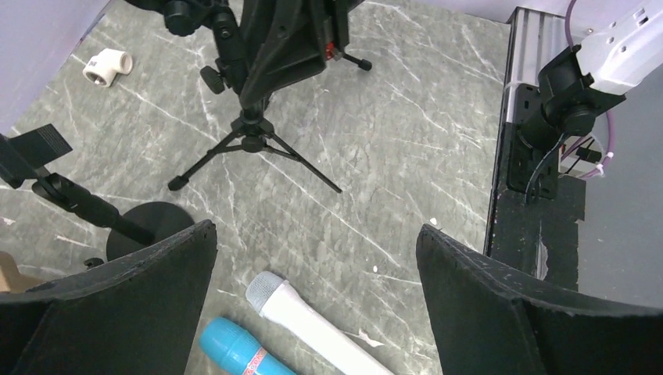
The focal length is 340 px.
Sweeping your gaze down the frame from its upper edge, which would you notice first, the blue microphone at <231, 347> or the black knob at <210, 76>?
the black knob
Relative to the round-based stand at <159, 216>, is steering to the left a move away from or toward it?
toward
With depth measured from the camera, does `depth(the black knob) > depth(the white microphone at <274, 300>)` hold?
no
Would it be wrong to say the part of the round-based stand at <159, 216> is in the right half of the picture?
yes
